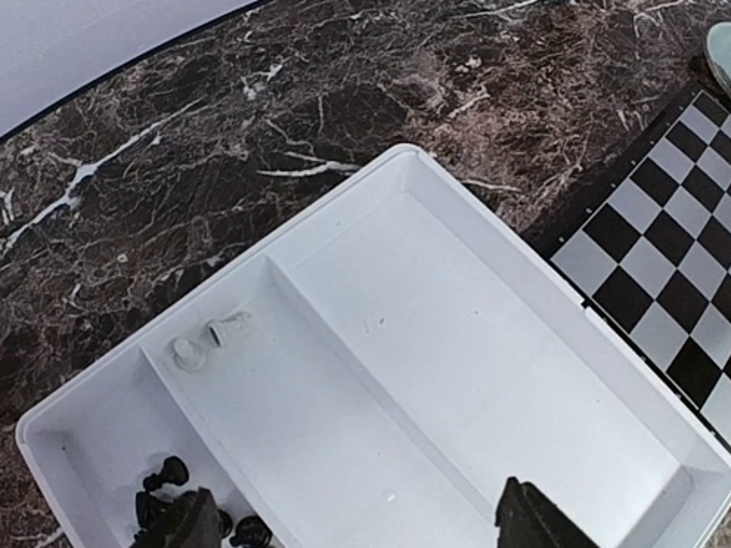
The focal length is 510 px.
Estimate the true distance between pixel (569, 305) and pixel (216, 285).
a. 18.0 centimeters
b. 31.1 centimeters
a
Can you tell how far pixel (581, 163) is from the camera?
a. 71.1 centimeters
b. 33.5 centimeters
b
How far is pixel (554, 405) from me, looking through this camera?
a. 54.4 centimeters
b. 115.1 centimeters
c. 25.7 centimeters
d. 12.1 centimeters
c
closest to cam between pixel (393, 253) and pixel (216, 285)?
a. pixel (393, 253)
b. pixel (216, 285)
b
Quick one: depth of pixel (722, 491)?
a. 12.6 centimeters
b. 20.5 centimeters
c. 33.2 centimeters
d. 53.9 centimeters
b
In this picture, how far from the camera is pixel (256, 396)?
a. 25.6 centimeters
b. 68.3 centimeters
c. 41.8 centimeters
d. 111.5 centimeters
a
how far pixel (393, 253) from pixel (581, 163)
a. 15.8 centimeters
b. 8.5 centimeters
a
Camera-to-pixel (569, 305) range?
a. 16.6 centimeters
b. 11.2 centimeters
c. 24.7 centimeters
c
